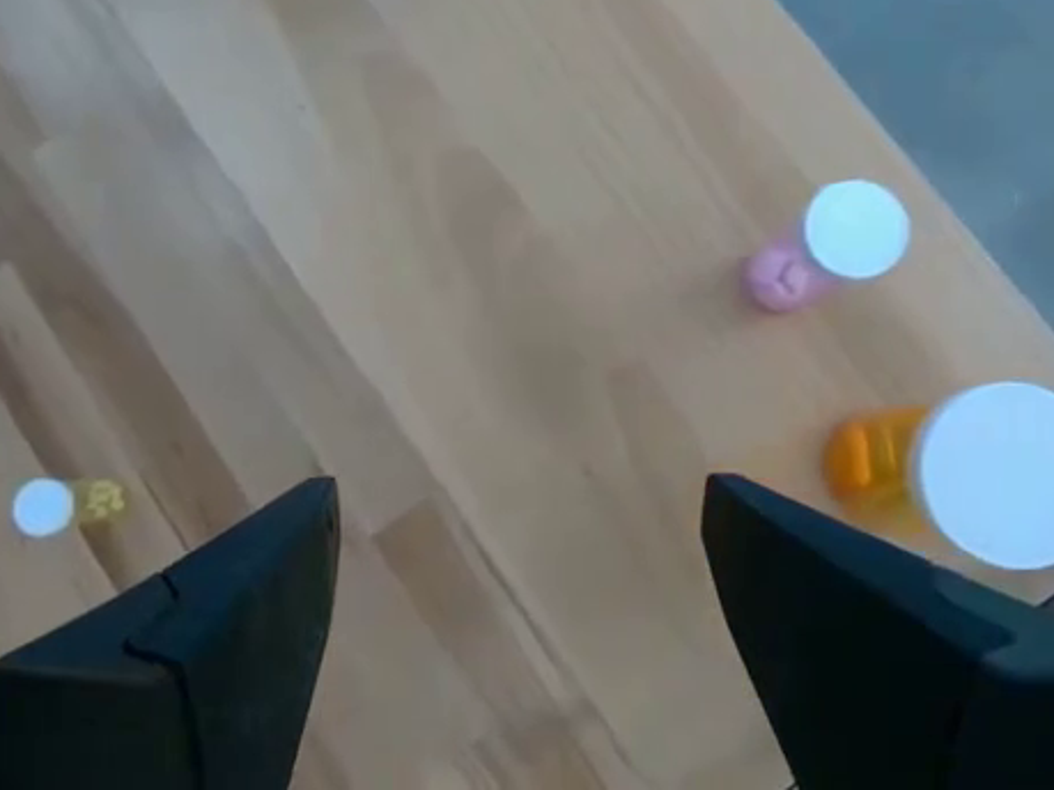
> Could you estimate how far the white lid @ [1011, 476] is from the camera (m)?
about 0.180m
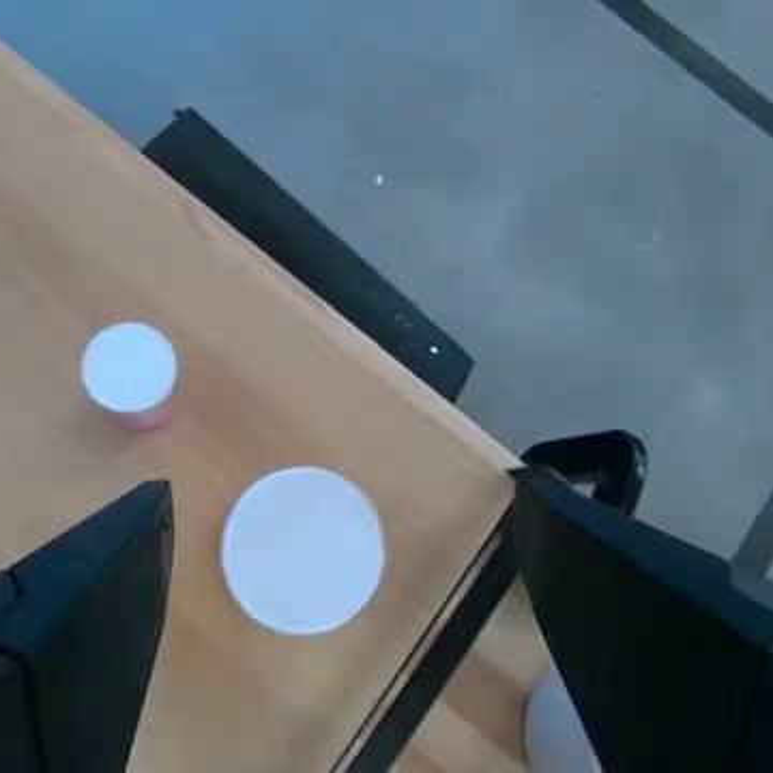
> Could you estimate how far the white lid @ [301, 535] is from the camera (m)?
about 0.192m
